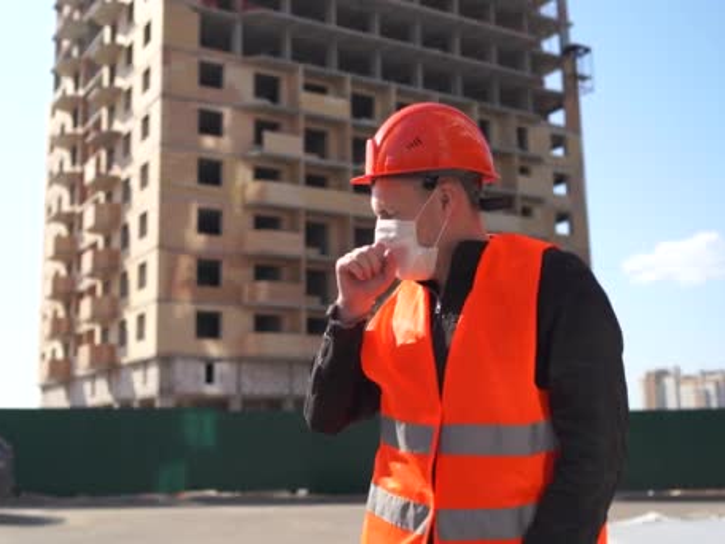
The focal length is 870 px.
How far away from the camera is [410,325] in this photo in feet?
7.05

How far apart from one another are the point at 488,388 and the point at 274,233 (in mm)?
37485

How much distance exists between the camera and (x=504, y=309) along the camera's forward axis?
6.37 feet

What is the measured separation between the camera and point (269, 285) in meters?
38.5

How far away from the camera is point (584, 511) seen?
5.78 ft

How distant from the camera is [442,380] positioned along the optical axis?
201 centimetres

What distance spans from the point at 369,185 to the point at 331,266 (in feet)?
133

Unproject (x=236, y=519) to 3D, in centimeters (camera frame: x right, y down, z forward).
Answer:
(-216, 423, 1488)

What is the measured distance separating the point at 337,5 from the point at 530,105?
12858mm

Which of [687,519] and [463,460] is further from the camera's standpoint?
[687,519]

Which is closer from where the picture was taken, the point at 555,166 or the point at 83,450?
the point at 83,450

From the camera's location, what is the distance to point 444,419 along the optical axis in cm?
194

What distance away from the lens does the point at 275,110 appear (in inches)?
1620

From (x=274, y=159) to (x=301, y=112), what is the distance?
2659mm

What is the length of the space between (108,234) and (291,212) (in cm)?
1041

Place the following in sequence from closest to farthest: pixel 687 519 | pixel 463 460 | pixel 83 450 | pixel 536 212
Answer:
pixel 463 460 → pixel 687 519 → pixel 83 450 → pixel 536 212

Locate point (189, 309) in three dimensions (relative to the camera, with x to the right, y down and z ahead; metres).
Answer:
(-7.55, 1.63, 37.99)

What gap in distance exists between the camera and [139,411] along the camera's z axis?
20.7 metres

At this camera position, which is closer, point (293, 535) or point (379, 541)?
point (379, 541)

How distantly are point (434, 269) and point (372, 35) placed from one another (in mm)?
44182

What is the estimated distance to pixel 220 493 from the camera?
70.6 feet

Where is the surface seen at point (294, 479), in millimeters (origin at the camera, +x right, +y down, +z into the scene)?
(-1672, 5133, 21588)

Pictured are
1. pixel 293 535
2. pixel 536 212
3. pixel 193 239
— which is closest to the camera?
pixel 293 535
